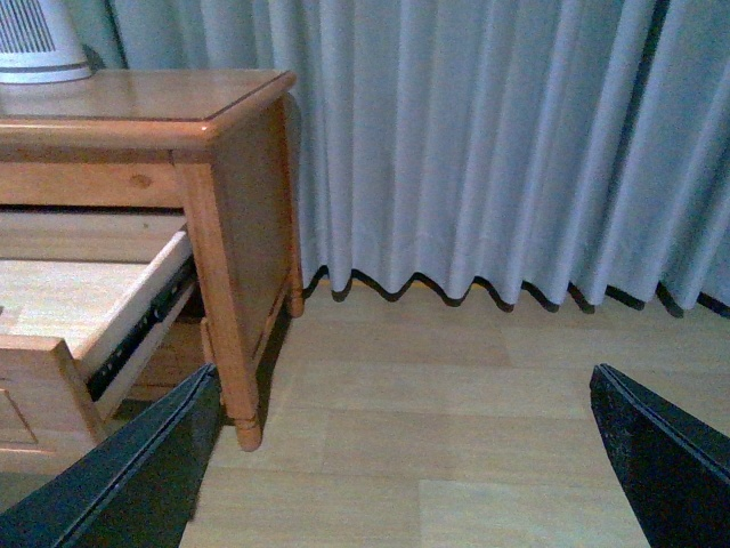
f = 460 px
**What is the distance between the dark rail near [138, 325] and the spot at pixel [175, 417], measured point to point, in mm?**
369 millimetres

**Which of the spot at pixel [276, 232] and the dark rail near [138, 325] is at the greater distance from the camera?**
the spot at pixel [276, 232]

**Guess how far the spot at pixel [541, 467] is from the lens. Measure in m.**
0.680 metres

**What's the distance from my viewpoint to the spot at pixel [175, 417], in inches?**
3.2 inches

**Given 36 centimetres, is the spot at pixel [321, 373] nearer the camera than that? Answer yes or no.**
no

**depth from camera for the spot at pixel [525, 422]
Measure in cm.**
75.3 centimetres

